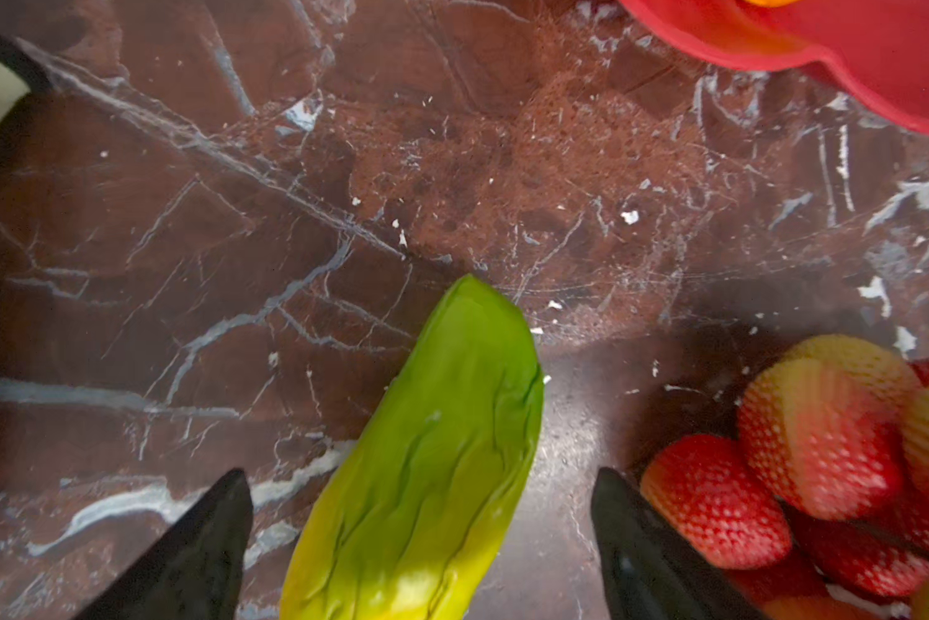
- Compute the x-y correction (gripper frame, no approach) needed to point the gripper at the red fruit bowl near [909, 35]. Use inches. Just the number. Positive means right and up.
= (6.3, 3.4)
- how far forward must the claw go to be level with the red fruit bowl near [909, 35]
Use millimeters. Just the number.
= 88
